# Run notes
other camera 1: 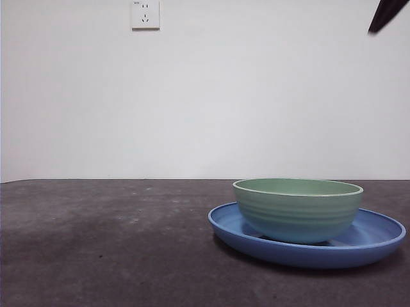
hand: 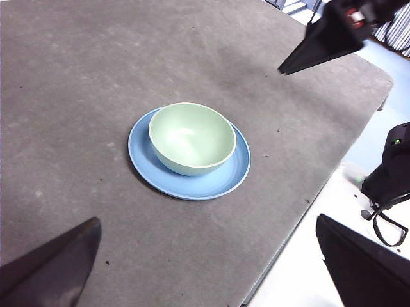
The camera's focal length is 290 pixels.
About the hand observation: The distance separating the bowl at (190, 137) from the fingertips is 393 millimeters.
